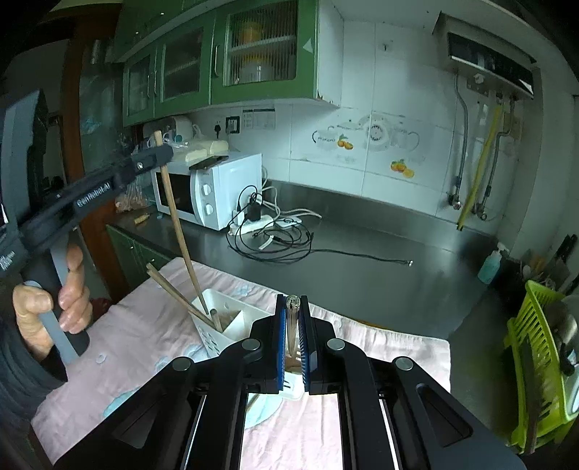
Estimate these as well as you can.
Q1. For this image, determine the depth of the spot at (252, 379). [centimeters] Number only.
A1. 6.8

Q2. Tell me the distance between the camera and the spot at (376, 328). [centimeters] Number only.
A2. 44.1

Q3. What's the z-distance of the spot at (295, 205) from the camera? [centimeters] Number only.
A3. 100.3

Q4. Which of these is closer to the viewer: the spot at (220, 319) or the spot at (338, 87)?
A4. spot at (220, 319)

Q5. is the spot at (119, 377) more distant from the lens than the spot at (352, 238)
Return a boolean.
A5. False

